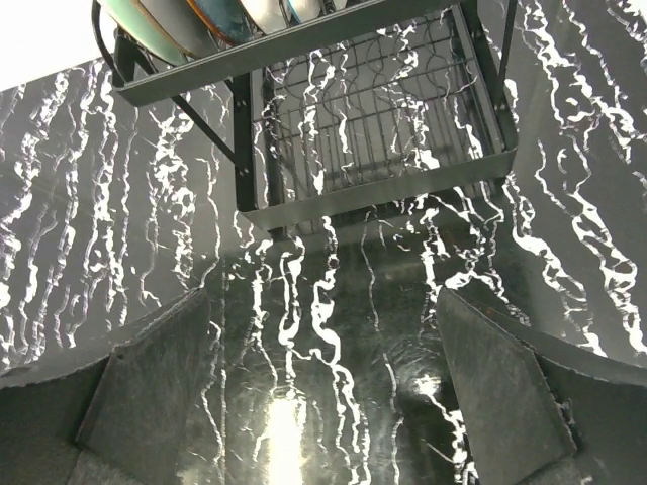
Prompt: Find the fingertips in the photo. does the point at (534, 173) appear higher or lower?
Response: In the photo, the point at (534, 173) appears higher than the fingertips.

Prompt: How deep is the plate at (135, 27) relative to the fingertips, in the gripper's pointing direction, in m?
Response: It's 0.153 m.

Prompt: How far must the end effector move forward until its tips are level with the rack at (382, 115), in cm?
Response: 35.0 cm.

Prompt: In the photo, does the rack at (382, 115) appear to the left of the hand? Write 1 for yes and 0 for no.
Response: 0

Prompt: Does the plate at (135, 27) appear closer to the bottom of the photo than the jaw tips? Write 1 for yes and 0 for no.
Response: 0.

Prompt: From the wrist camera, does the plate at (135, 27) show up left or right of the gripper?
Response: Looks like left.

